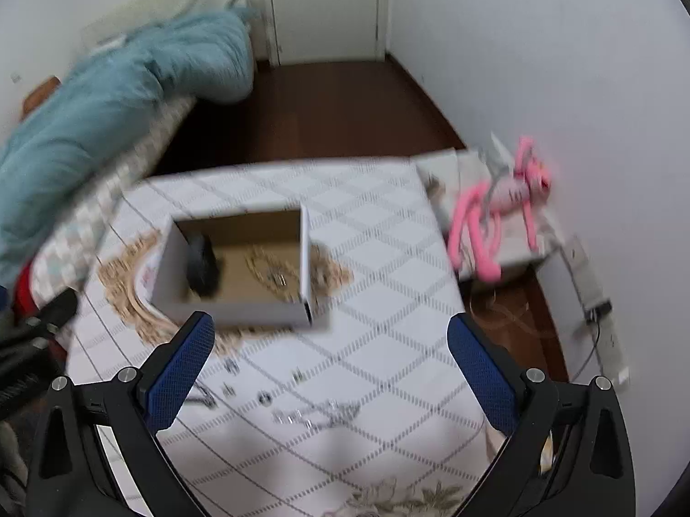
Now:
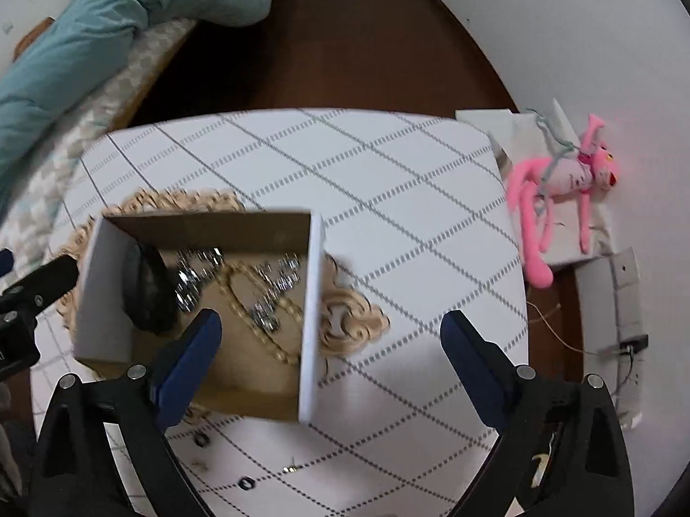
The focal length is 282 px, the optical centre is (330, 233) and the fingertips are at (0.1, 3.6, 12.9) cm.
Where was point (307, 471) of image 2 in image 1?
[308, 380]
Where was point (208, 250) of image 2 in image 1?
[239, 245]
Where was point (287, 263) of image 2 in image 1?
[289, 249]
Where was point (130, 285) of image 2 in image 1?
[195, 261]
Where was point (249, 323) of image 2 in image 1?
[267, 283]
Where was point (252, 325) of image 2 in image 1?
[269, 284]
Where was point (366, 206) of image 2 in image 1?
[334, 218]
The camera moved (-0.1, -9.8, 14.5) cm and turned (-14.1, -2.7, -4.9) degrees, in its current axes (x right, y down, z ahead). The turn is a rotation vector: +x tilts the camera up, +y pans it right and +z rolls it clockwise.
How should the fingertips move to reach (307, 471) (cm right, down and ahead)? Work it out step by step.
Same point in image 1: (308, 380)
Lens distortion: too large to triangulate
Depth: about 16.0 cm
Right of the camera: about -1.8 cm
Down from the camera: about 18.4 cm
From the fingertips = (right, down, depth) - fingertips = (-1.8, 18.4, 16.0) - (0.1, 3.6, 12.9) = (-1.9, 14.8, 3.1) cm
Between the fingers? no
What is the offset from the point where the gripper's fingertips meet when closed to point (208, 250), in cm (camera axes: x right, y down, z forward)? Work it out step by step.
Same point in image 1: (239, 245)
Lens distortion: small
Without the rotation = (239, 245) rotated by (14.1, 2.7, 4.9) degrees = (254, 168)
Parallax in y = 168 - 250 = -82 px
Pixels from centre = 168 - 233 = -65 px
Depth = (focal length * move down - pixels from centre * move ahead) / parallax = (282 * (-9.8) - (-65) * 14.5) / (-82) = (-2763.6 - (-942.5)) / (-82) = -1821.1 / (-82) = 22.2 cm
Right of the camera: about -10.3 cm
Down from the camera: about 1.4 cm
From the fingertips = (right, down, depth) - fingertips = (-10.3, 1.4, 22.2) - (0.1, 3.6, 12.9) = (-10.4, -2.2, 9.3) cm
Between the fingers? no
